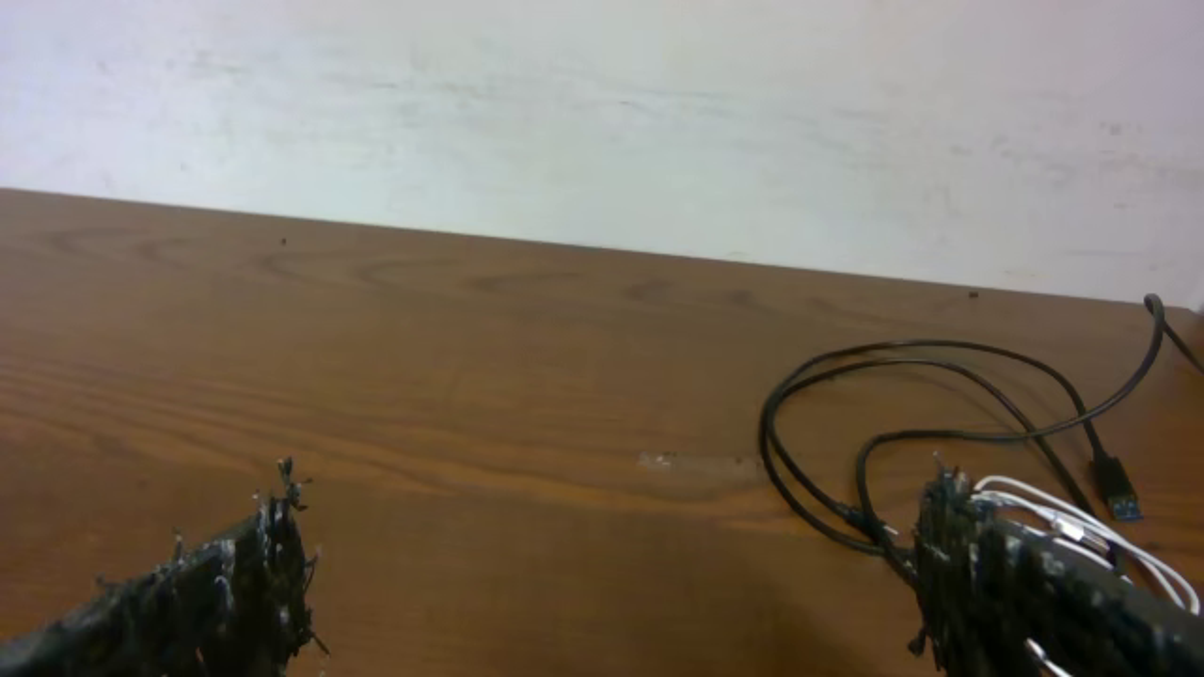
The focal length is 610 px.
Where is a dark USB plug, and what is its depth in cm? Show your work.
Location: (1114, 486)
Endpoints: (1101, 459), (1131, 519)
Span in the image = √((1131 − 1101)² + (519 − 459)²) = 67 px
Physical span ≈ 4.0 cm
Depth = focal length × physical span ÷ span in the image = 610 × 4.0 ÷ 67 = 36.4 cm
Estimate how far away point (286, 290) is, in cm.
49.6
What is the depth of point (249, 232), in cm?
58.9
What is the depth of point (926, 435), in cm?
38.9
